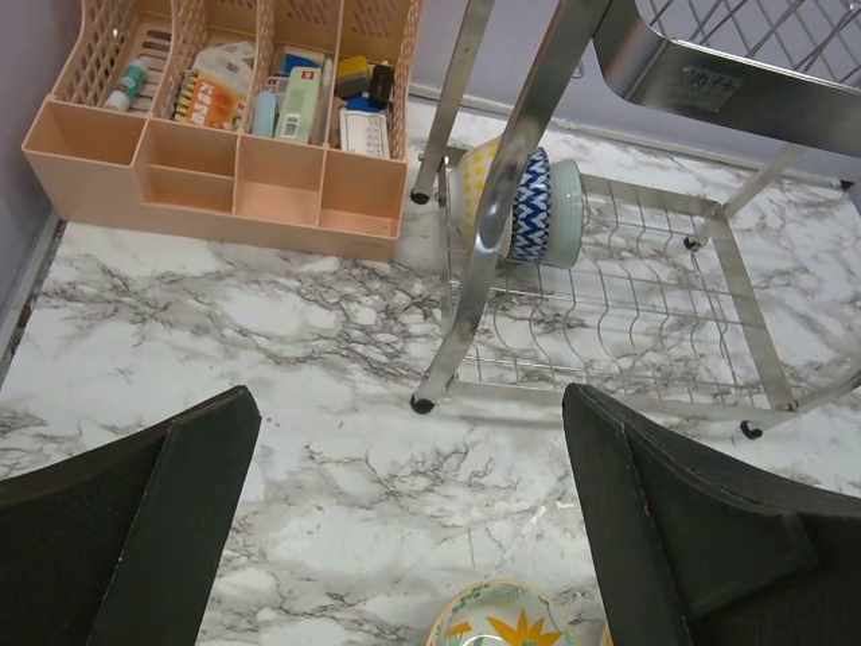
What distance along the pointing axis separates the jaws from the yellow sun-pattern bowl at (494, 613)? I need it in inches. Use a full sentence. Along where the gripper points, the separation between its tips and the yellow sun-pattern bowl at (494, 613) is 0.5 in.
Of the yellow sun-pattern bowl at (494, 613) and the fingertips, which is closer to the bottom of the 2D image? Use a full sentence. The yellow sun-pattern bowl at (494, 613) is nearer the bottom of the 2D image than the fingertips.
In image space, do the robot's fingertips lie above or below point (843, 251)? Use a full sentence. The robot's fingertips appear below point (843, 251) in the photo.
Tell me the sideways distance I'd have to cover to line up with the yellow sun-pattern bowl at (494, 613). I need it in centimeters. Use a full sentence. Lining my fingers up with the yellow sun-pattern bowl at (494, 613) takes a sideways move of 5.4 cm right.
